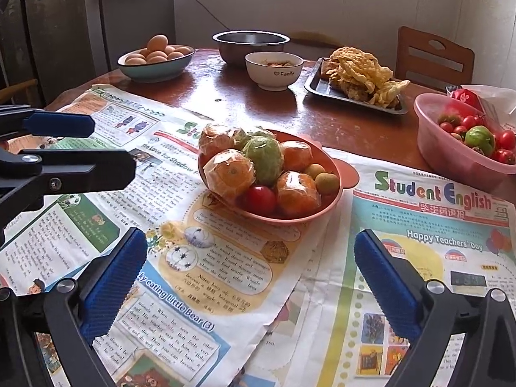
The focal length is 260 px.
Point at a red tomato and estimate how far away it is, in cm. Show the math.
Position in the image: (258, 201)
Endpoints: (242, 197), (276, 203)
Apparent size = √((276 − 242)² + (203 − 197)²) = 35 px
Actual size ≈ 3.1 cm
Distance from the camera = focal length × actual size ÷ apparent size = 260 × 3.1 ÷ 35 = 23.0 cm
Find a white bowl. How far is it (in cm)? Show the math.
Position in the image: (270, 78)
Endpoints: (247, 71), (301, 71)
Apparent size = 301 − 247 = 54 px
Actual size ≈ 10.2 cm
Distance from the camera = focal length × actual size ÷ apparent size = 260 × 10.2 ÷ 54 = 49.1 cm
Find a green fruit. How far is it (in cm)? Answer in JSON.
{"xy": [473, 139], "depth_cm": 24.8}
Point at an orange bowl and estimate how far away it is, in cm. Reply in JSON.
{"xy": [348, 176], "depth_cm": 25.8}
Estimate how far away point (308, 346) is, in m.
0.148
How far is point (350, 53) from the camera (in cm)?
47.1
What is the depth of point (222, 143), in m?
0.255
